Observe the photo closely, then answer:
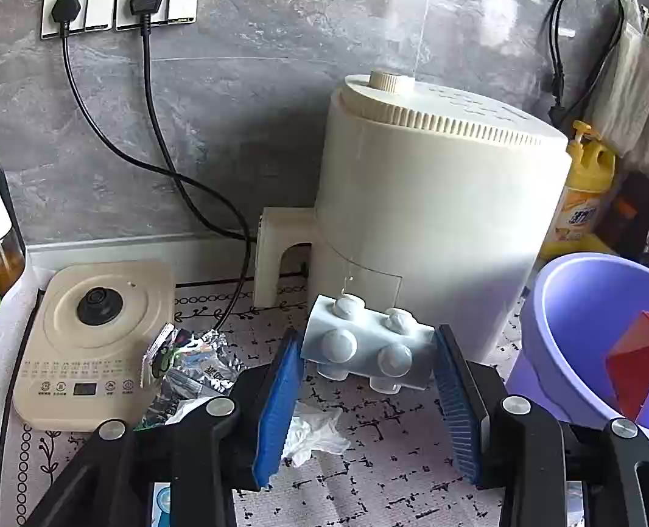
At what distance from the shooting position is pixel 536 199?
24.5cm

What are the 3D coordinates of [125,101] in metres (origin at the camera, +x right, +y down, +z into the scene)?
(-0.217, -0.166, 0.332)

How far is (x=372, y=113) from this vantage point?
0.231m

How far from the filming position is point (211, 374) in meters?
0.308

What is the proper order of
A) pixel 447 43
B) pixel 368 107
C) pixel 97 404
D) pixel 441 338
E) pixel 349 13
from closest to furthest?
pixel 441 338 < pixel 368 107 < pixel 97 404 < pixel 349 13 < pixel 447 43

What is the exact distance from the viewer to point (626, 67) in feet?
1.271

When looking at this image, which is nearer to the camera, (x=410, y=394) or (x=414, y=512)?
(x=414, y=512)

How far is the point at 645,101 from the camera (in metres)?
0.405

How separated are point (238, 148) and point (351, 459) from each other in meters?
0.338

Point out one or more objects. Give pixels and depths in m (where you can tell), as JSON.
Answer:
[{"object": "induction cooker", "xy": [92, 340], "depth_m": 0.318}, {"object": "red wrapper", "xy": [640, 361]}, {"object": "pale blue-white plastic blister tray", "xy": [369, 346], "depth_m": 0.113}, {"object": "cream air fryer", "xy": [439, 206], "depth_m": 0.240}, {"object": "crumpled white tissue", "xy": [315, 434], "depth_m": 0.281}]

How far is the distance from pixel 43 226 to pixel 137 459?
450 millimetres

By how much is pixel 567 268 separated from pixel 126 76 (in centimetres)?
45.3

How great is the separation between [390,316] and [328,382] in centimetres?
25.4

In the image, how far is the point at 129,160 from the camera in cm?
35.0

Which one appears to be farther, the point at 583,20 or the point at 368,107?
the point at 583,20

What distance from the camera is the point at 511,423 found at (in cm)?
7.0

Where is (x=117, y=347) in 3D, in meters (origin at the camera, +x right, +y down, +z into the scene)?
(-0.202, 0.083, 0.318)

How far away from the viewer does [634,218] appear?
1.802 ft
